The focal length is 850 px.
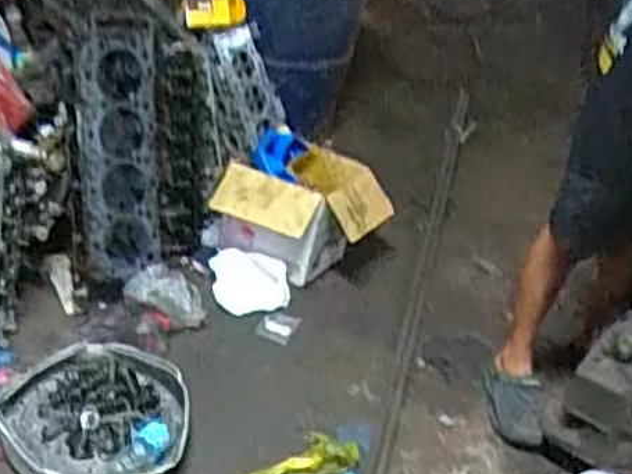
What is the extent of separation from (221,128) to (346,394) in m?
1.107

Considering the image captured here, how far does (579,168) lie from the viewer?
184.7 cm

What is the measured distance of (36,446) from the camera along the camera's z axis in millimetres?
1787

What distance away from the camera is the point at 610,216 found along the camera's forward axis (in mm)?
1922

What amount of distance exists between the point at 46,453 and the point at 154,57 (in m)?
1.139

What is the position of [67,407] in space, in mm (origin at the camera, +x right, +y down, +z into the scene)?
(-567, 388, 1867)

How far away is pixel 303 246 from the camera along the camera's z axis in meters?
2.389

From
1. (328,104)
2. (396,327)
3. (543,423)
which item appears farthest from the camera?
(328,104)

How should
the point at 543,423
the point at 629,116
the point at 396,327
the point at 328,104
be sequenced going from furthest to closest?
the point at 328,104, the point at 396,327, the point at 543,423, the point at 629,116

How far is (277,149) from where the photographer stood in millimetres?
2608

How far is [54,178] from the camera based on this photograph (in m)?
2.060

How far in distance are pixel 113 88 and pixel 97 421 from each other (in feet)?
2.632

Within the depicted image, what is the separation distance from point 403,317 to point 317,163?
52.4 cm

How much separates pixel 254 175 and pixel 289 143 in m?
0.266

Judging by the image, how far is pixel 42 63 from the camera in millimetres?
2153

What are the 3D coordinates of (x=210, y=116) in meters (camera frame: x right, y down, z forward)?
(-0.324, -0.361, 2.624)

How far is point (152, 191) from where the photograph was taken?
7.700 feet

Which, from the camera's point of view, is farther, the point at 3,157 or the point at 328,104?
the point at 328,104

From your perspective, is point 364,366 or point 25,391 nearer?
point 25,391

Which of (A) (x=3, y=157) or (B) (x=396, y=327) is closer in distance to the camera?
(A) (x=3, y=157)

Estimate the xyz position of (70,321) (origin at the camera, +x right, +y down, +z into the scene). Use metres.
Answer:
(-0.641, 0.218, 2.160)

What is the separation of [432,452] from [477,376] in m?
0.375

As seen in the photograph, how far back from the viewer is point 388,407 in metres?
2.108
